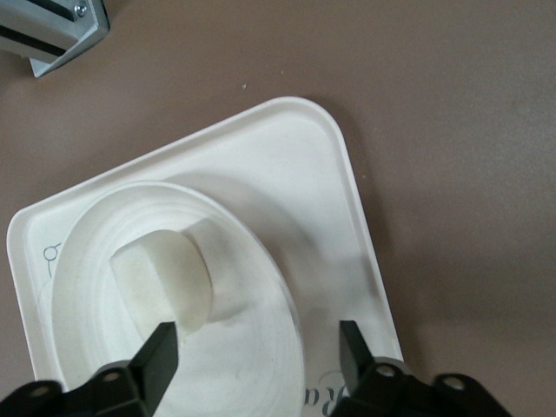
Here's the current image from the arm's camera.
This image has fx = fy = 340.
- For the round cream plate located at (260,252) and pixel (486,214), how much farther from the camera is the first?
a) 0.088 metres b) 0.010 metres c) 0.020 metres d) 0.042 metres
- d
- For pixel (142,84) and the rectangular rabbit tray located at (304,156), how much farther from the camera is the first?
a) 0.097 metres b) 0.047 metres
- b
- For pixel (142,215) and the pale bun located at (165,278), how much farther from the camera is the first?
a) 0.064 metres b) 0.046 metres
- b
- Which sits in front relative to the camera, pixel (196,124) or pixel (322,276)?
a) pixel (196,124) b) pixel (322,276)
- b
